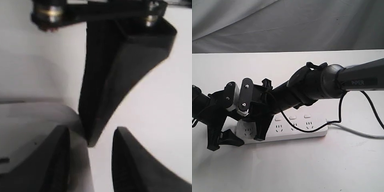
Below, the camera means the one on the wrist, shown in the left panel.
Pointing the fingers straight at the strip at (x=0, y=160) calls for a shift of 35 mm left and 11 mm up.
